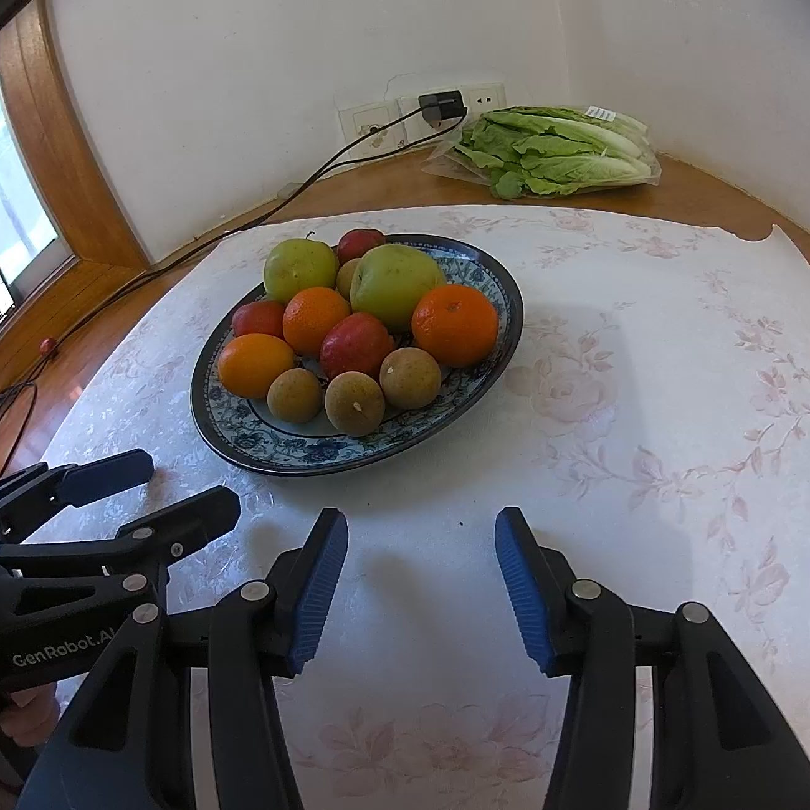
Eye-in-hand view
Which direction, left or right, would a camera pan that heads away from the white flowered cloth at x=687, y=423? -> left
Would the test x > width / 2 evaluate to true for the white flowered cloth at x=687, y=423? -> yes
